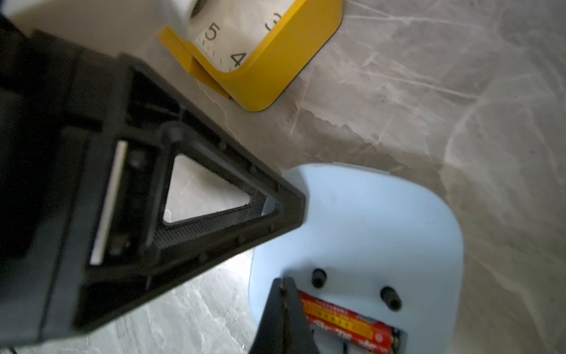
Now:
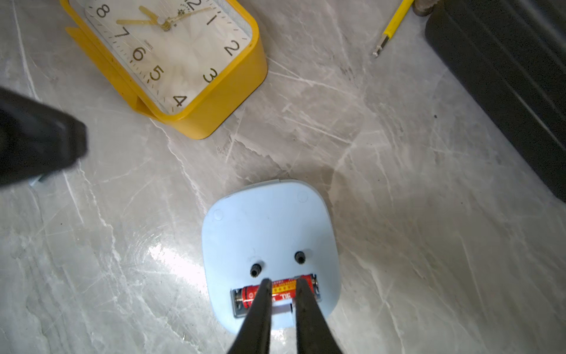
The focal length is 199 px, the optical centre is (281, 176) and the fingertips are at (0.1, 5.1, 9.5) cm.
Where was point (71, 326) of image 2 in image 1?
[134, 312]
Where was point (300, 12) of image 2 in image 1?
out of view
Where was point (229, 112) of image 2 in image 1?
[295, 72]
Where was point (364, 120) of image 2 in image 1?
[500, 61]
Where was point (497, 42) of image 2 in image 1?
out of view
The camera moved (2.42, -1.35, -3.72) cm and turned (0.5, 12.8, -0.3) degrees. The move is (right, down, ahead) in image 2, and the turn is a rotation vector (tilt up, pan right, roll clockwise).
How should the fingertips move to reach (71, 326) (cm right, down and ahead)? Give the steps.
Match in image 1: (134, 312)
Lens distortion: small
Corrected for the turn = (134, 312) rotated by (-0.5, -12.8, 0.3) degrees = (47, 346)
Parallax in x = 47 − 71 = -24 px
Pixels from centre = 47 − 281 = -234 px
Depth = (focal length × move right − pixels from centre × move ahead) / parallax = (199 × 2.42 − (-234) × (-3.72)) / (-24) = (481.58 − 870.48) / (-24) = -388.9 / (-24) = 16.2 cm
Right of the camera ≈ -17.2 cm
Down from the camera ≈ 11.4 cm
From the fingertips = (right, down, depth) − fingertips = (-17.2, 11.4, 16.2) − (0.1, 5.1, 9.5) = (-17.3, 6.3, 6.7) cm
Is that point where the fingertips would close? no
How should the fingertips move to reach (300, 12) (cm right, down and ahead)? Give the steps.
Match in image 1: out of view, so can't triangulate
Estimated depth ≈ 18.7 cm
Right of the camera ≈ 1.7 cm
Down from the camera ≈ -14.4 cm
From the fingertips = (right, down, depth) − fingertips = (1.7, -14.4, 18.7) − (0.1, 5.1, 9.5) = (1.6, -19.5, 9.2) cm
Is that point where the fingertips would close? no
